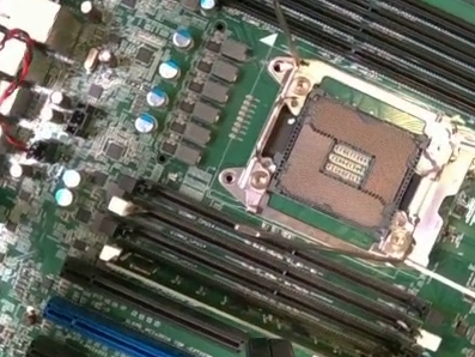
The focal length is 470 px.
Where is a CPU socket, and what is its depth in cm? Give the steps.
Pixel: (348, 155)
Opposite edges: (314, 239), (382, 87)
Apparent size = sqrt((382 - 314)^2 + (239 - 87)^2) = 167 px
Physical size: about 7.7 cm
Depth = focal length * physical size / apparent size = 470 * 7.7 / 167 = 21.7 cm
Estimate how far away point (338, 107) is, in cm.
21.6
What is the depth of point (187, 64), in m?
0.22
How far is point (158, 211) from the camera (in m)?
0.21
